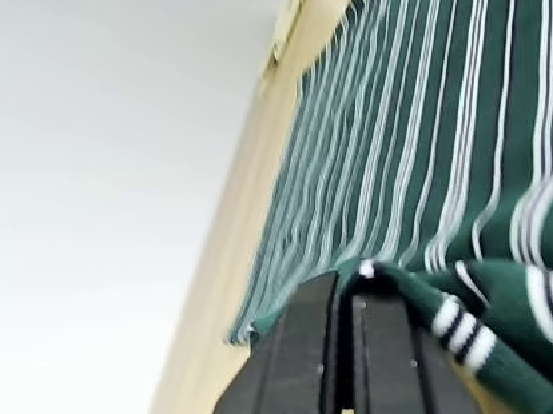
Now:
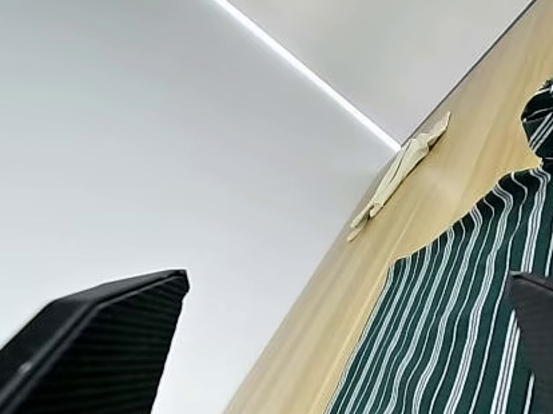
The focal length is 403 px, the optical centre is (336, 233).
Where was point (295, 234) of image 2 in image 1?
[202, 101]
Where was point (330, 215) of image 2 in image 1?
[236, 73]
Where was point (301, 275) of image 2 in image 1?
[222, 145]
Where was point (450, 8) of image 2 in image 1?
out of view
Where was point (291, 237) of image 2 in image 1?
[199, 105]
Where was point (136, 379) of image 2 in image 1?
on the gripper
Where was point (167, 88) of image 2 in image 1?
out of view
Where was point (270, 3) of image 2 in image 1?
out of view
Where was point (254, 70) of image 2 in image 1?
out of view
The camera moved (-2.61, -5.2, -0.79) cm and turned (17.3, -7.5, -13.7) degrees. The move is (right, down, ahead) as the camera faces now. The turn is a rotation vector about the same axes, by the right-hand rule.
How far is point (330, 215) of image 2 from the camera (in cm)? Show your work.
Same point in image 1: (236, 73)
Lens distortion: small
Without the rotation = (236, 73) rotated by (-17.3, 7.5, 13.7) degrees = (319, 192)
Parallax in y = 192 − 215 = -23 px
Pixels from centre = 192 − 233 = -41 px
Depth = (focal length × move down − pixels from centre × move ahead) ÷ parallax = (403 × (-5.2) − (-41) × (-0.79)) ÷ (-23) = (-2095.6 − 32.39) ÷ (-23) = -2127.99 ÷ (-23) = 92.5 cm
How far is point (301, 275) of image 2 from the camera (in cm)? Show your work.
Same point in image 1: (222, 145)
Lens distortion: small
Without the rotation = (222, 145) rotated by (-17.3, 7.5, 13.7) degrees = (288, 251)
Parallax in y = 251 − 275 = -24 px
Pixels from centre = 251 − 233 = 18 px
Depth = (focal length × move down − pixels from centre × move ahead) ÷ parallax = (403 × (-5.2) − 18 × (-0.79)) ÷ (-24) = (-2095.6 − (-14.22)) ÷ (-24) = -2081.38 ÷ (-24) = 86.7 cm
